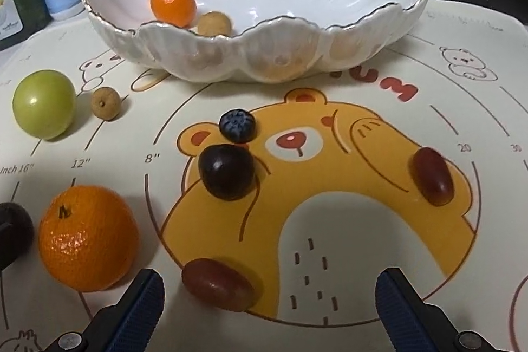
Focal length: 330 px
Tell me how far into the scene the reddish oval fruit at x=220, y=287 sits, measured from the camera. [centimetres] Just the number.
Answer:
12.4
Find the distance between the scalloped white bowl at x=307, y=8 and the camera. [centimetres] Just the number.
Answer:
30.1
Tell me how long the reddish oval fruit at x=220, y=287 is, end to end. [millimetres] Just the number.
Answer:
32
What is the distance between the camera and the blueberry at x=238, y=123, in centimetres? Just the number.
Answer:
18.4
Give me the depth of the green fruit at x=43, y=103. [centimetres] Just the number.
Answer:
17.4
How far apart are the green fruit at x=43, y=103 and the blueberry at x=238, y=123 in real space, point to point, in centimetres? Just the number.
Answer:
12.9
